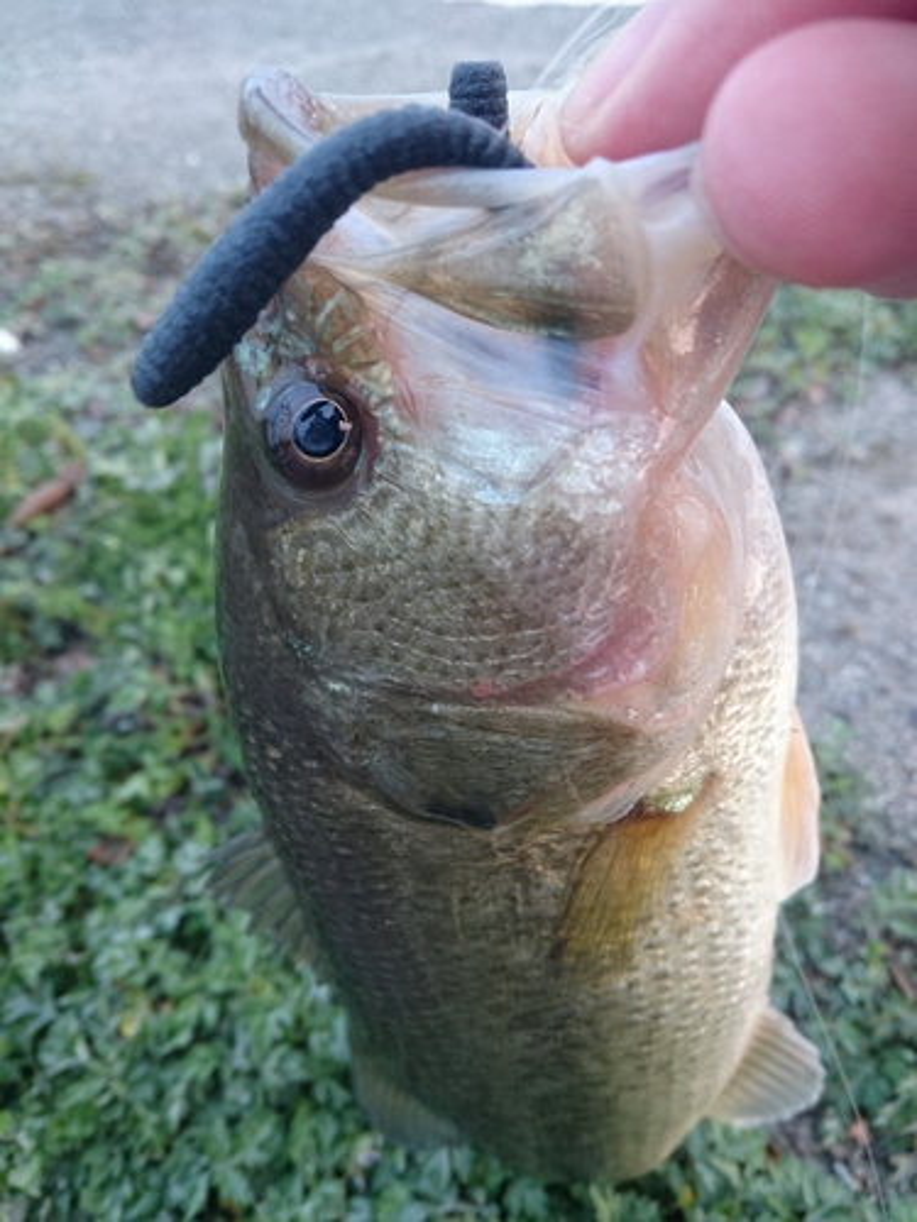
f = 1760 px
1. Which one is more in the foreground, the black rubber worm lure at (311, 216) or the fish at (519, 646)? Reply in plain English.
The black rubber worm lure, I think.
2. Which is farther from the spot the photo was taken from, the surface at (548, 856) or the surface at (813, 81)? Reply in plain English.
The surface at (548, 856) is further away.
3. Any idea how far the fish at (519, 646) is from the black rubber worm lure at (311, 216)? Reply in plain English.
Estimated: 8.3 cm.
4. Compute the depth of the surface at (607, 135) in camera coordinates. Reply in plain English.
26.5 cm from the camera.
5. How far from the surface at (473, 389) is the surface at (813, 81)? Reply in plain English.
They're about 7.0 cm apart.
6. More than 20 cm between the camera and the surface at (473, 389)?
yes
